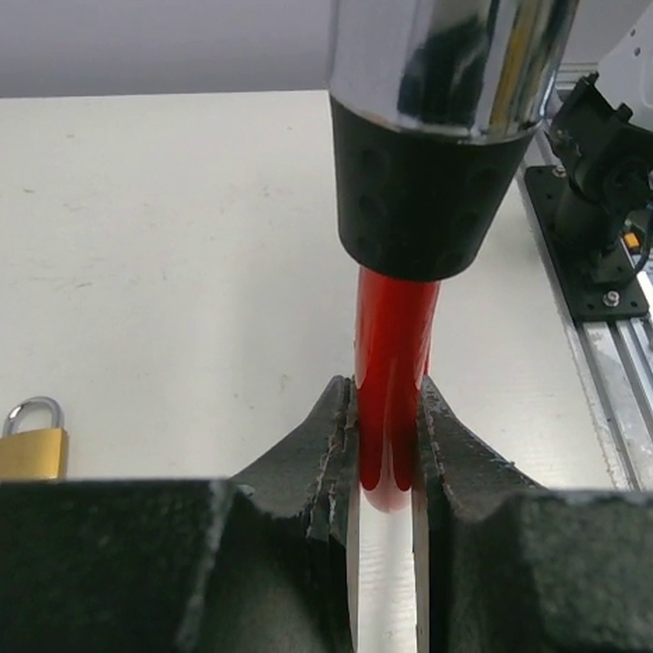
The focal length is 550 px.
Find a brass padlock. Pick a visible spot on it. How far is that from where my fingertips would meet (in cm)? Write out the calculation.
Where the fingertips would meet: at (389, 389), depth ≈ 14.9 cm
Brass padlock: at (23, 456), depth ≈ 37.1 cm
Ahead = object depth − fingertip depth = 37.1 − 14.9 = 22.2 cm
Right of the fingertips ≈ -25.1 cm
Down from the fingertips ≈ 7.3 cm
Straight-line distance = √(ahead² + right² + down²) = √(22.2² + (-25.1)² + 7.3²) = 34.3 cm
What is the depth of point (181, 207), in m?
0.54
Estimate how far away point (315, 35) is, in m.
0.66
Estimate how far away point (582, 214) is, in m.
0.47
